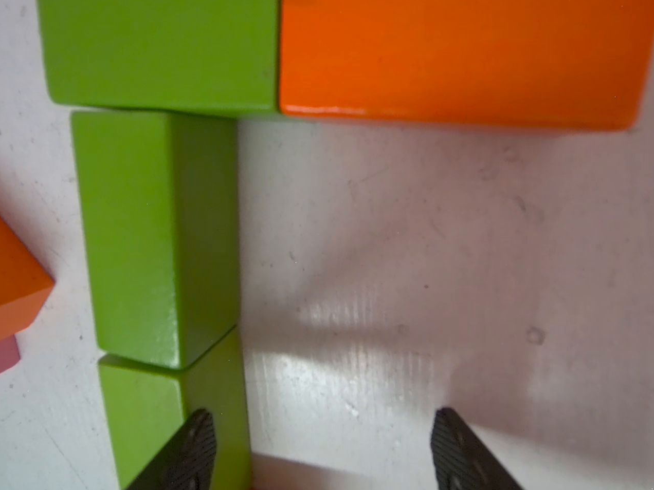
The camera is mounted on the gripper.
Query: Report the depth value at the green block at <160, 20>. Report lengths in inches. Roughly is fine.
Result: 3 inches
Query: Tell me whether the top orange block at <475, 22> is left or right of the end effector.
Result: Right
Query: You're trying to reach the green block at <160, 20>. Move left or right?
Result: Left
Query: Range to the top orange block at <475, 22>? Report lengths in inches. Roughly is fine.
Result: 2 inches
